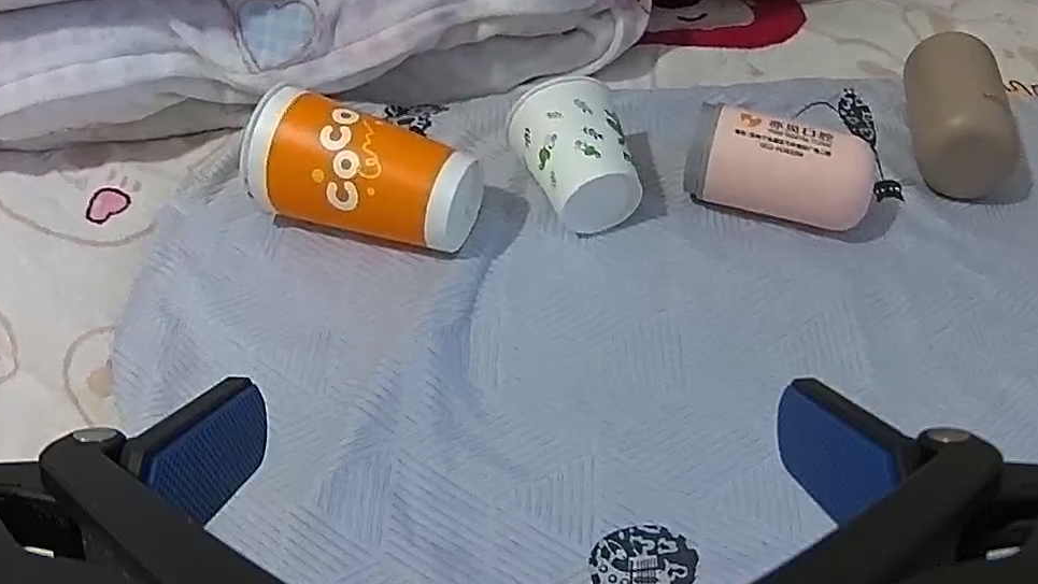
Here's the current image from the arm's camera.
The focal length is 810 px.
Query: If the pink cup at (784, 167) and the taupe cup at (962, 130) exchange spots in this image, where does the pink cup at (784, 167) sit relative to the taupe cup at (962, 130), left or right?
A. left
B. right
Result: B.
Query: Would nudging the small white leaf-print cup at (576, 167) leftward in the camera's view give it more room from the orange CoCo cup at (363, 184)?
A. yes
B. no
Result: B.
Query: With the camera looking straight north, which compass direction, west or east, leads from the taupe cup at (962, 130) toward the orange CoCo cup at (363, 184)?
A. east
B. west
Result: B.
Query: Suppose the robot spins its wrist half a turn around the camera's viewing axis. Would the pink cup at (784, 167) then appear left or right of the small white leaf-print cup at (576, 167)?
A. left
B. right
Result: A.
